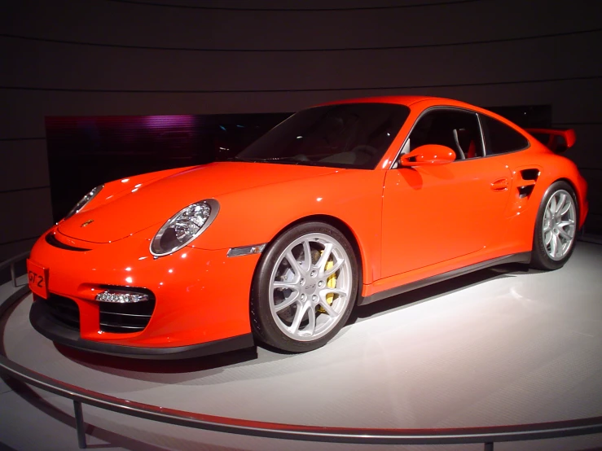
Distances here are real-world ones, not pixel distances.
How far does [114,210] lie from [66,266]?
0.49 m

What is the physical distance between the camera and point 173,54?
6.61m

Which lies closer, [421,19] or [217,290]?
[217,290]

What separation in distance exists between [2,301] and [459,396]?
305 cm

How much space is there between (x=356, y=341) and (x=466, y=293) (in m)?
1.13

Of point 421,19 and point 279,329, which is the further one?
point 421,19

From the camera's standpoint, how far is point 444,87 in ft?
23.5

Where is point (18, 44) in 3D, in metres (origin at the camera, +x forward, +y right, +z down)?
(5.61, -2.74, -1.76)

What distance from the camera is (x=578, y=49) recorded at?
6527 millimetres

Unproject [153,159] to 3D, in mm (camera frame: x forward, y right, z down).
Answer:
(6934, -1767, -796)

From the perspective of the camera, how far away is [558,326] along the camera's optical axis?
3.25 meters

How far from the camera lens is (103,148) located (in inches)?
258

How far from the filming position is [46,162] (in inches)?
235

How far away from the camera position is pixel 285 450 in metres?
2.11

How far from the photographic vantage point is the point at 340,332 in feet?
10.5

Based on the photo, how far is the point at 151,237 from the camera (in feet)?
8.64

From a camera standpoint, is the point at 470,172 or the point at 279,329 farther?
the point at 470,172

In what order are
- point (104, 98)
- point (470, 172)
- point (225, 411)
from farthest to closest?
1. point (104, 98)
2. point (470, 172)
3. point (225, 411)

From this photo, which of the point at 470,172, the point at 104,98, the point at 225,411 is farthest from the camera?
the point at 104,98

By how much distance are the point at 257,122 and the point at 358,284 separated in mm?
4429

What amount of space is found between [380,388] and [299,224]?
85cm

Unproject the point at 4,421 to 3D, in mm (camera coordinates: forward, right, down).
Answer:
(2324, -1191, 787)

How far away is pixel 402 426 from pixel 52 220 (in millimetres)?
4981
